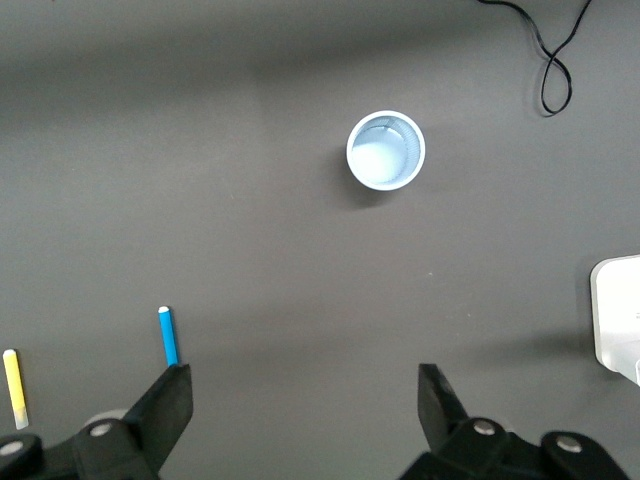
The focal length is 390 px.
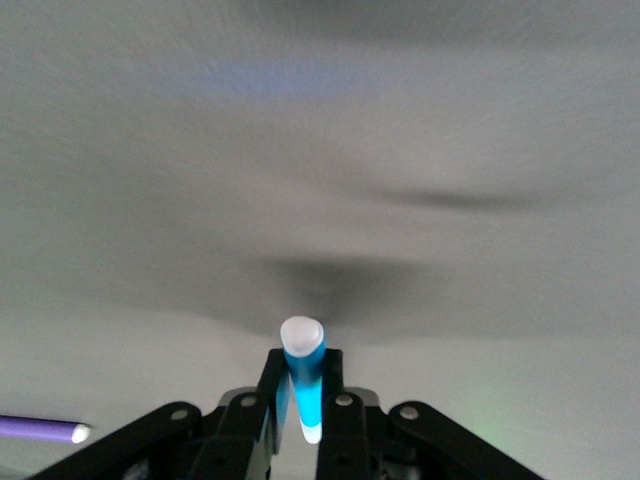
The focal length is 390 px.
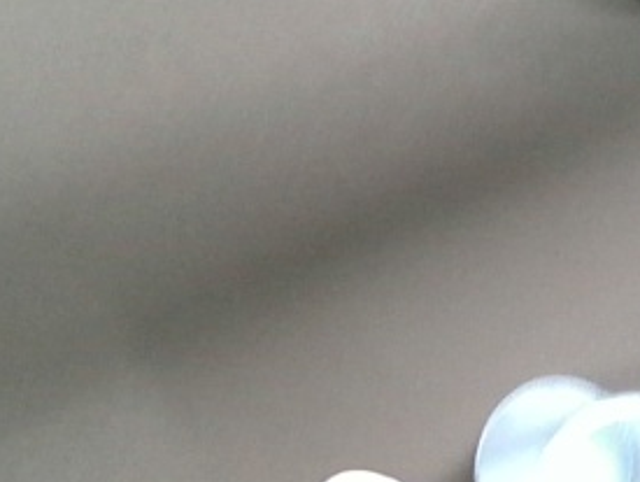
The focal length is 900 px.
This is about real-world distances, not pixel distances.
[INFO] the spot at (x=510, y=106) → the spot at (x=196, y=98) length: 15.2 centimetres
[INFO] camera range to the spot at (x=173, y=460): 41.4 centimetres
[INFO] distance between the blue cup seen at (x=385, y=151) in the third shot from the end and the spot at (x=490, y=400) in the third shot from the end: 41.0 centimetres
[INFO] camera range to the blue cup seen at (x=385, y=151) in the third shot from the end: 53.0 centimetres
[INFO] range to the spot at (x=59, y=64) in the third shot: 42.5 centimetres
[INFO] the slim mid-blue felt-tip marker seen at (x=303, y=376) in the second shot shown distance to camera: 15.3 centimetres
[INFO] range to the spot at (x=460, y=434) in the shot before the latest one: 10.1 centimetres
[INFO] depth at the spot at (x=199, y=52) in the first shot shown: 53.3 centimetres
